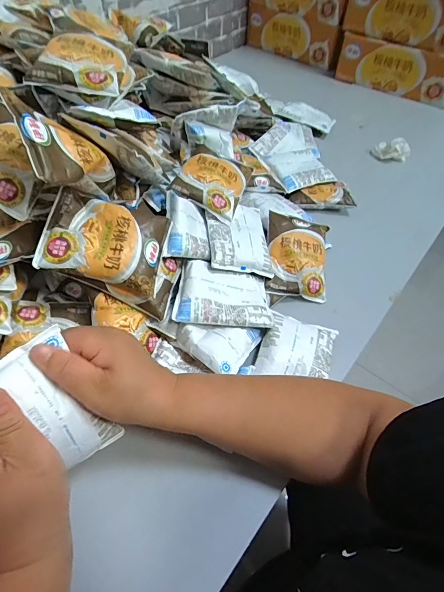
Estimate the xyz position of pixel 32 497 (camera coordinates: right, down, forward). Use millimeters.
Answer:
(-131, 139, 243)

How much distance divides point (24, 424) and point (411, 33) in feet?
3.742

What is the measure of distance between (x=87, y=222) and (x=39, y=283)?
0.128 m

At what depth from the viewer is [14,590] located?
0.232m

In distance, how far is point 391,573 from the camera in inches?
9.02

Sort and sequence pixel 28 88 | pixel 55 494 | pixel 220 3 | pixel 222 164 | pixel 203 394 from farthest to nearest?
pixel 220 3 → pixel 222 164 → pixel 28 88 → pixel 203 394 → pixel 55 494

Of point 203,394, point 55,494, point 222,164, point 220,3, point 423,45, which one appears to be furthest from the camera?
point 220,3

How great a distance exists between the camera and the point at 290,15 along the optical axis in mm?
1015

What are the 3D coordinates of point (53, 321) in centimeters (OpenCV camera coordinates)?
(-19.7, 3.0, 41.0)

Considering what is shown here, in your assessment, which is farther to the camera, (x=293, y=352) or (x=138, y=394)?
(x=293, y=352)

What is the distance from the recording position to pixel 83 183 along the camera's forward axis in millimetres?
385

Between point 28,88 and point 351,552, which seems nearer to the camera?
point 351,552

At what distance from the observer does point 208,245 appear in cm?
46.2

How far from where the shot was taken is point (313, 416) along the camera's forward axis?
1.073ft

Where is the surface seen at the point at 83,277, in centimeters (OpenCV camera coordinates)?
(-14.8, -2.0, 37.6)

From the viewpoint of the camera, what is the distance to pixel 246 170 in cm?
53.7

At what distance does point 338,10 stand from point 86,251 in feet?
3.332

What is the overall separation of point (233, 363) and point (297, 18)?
107.5 centimetres

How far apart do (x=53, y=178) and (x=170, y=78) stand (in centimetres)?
31.2

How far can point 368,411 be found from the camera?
331 millimetres

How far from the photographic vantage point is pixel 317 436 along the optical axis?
0.320 m

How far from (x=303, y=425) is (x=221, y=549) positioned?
14.8 cm

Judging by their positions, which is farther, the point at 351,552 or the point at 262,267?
the point at 262,267
